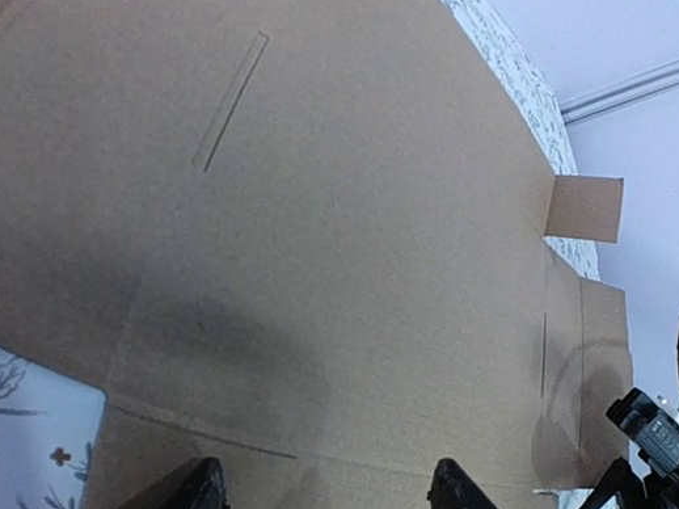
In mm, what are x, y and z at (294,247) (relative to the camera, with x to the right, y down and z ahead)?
(-13, -2, 133)

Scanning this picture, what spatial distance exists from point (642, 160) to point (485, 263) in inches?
21.36

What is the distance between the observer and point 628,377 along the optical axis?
0.325 m

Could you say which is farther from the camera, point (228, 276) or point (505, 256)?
point (505, 256)

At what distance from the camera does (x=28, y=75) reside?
8.2 cm

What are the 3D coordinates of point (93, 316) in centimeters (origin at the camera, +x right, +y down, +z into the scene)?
(-5.3, 1.4, 8.6)

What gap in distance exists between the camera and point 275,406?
115mm

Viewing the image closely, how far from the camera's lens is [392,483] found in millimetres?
142

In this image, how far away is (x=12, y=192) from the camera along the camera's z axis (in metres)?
0.077

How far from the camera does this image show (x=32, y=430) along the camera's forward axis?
0.229 feet

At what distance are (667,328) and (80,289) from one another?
2.221 feet

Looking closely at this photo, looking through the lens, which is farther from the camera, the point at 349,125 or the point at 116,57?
the point at 349,125

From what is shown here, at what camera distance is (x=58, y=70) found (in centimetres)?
8.8

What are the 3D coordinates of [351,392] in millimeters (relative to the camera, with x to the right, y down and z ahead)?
(4, 44, 137)

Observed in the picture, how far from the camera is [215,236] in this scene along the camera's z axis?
114mm

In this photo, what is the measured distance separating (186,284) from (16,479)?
0.200 ft

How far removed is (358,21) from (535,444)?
255 mm

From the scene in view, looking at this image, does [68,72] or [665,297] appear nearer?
[68,72]

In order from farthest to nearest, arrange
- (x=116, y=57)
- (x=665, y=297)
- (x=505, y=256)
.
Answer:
1. (x=665, y=297)
2. (x=505, y=256)
3. (x=116, y=57)

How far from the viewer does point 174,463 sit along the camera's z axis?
9.1 centimetres

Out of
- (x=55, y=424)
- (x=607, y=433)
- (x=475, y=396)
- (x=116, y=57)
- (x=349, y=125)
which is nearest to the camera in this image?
(x=55, y=424)

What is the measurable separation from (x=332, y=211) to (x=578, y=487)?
0.299 m

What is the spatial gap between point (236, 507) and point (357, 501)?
1.81 inches
